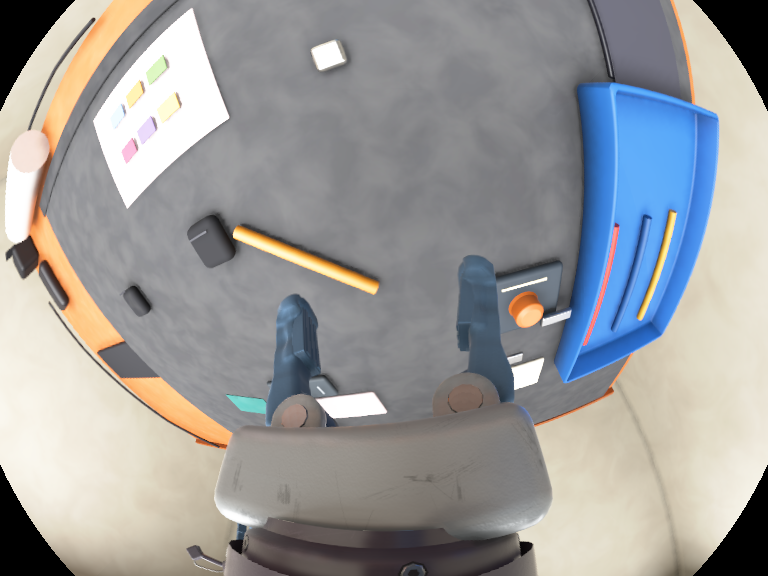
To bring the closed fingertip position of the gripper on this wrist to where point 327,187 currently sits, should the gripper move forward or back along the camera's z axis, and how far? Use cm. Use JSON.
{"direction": "forward", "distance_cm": 10.5}

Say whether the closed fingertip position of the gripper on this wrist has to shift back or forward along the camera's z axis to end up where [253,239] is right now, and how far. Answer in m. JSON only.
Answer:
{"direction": "forward", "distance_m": 0.120}

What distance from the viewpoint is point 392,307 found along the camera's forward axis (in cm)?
31.8

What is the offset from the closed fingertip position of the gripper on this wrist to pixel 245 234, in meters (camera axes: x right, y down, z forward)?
(-0.147, -0.059, 0.117)

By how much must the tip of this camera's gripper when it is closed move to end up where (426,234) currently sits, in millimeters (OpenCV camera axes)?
(45, -58, 136)

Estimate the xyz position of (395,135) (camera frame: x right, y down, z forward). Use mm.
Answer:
(10, -136, 199)

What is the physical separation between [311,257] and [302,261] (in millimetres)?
11

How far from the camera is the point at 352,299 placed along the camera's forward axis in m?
0.311

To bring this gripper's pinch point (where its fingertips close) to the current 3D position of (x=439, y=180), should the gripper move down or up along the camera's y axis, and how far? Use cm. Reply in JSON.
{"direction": "up", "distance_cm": 10.5}

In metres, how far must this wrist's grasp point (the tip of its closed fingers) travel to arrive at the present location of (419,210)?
0.148

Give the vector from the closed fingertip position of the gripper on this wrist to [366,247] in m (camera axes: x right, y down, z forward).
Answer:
(-0.018, -0.045, 0.145)

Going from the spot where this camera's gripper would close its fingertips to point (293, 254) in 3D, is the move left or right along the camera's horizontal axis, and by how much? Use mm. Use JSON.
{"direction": "left", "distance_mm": 95}

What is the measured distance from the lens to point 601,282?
22.5 centimetres

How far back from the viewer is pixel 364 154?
210 mm

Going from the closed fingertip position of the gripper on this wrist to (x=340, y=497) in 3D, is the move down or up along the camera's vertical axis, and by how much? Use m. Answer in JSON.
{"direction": "down", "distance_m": 0.035}

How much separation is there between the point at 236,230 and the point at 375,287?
16.7 cm

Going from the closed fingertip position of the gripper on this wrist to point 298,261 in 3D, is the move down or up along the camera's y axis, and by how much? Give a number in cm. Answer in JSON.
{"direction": "up", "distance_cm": 3.0}

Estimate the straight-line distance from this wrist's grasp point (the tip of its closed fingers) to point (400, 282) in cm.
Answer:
17.4

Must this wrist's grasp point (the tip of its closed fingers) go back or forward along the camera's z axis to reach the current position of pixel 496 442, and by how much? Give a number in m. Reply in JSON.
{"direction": "back", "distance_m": 0.087}
